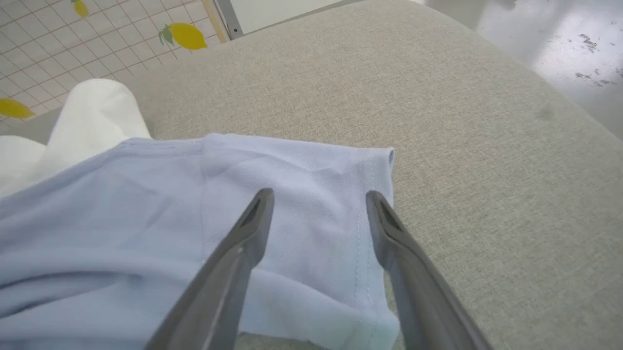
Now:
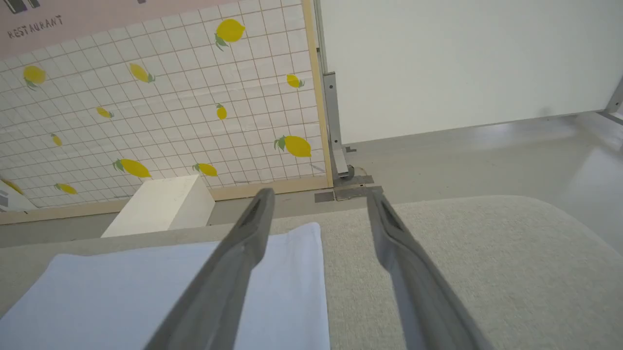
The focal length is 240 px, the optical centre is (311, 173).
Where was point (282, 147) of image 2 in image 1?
[170, 40]
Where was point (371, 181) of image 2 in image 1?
hidden
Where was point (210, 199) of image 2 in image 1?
hidden
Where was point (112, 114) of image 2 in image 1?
out of view
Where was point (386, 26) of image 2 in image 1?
out of view
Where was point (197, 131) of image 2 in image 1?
[62, 40]
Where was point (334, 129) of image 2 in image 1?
[228, 14]
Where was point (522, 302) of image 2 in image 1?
[344, 47]
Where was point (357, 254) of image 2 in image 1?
[214, 60]
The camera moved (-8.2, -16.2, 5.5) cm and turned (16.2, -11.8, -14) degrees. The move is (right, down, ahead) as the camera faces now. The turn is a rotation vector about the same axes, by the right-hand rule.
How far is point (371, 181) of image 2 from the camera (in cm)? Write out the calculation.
Match in image 1: hidden, so can't triangulate
Depth by eye ~ 90.5 cm
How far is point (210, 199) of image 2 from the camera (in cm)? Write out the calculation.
Match in image 1: hidden, so can't triangulate
Depth by eye ~ 92.6 cm
